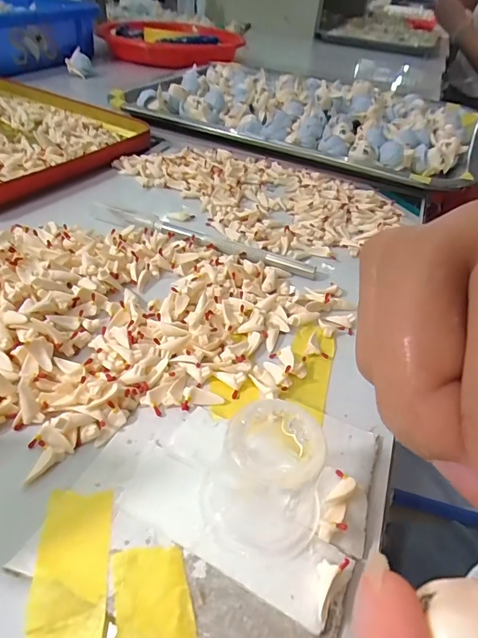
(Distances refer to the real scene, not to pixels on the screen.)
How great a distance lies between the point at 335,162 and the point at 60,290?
0.242 meters

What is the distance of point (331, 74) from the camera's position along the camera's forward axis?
1.027m

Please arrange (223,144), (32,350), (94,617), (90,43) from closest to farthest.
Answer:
(94,617) → (32,350) → (223,144) → (90,43)

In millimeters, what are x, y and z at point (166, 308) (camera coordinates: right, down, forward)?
(-35, -5, 205)

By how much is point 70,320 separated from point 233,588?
128 mm

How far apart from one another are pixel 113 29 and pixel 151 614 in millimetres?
718

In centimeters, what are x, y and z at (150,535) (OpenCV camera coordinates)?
(-2.7, 6.5, 12.8)

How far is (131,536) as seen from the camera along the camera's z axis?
128 mm

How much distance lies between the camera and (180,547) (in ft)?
0.415

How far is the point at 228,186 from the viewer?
30.9cm

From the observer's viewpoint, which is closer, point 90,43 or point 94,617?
point 94,617

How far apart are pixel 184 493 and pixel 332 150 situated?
0.301 metres

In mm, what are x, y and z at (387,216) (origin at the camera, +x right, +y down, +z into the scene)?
(105, -73, 301)

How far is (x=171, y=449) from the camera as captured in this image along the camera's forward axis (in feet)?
0.489

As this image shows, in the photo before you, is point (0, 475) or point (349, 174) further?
point (349, 174)

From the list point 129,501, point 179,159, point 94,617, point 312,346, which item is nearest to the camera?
point 94,617

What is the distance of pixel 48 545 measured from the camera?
124mm

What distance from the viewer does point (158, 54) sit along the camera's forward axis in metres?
0.592

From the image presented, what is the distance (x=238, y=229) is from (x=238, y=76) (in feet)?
1.017

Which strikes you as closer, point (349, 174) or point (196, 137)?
point (349, 174)

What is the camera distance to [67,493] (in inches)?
5.37

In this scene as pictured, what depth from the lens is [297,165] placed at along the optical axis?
0.359 meters

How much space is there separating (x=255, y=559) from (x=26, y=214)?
10.32 inches
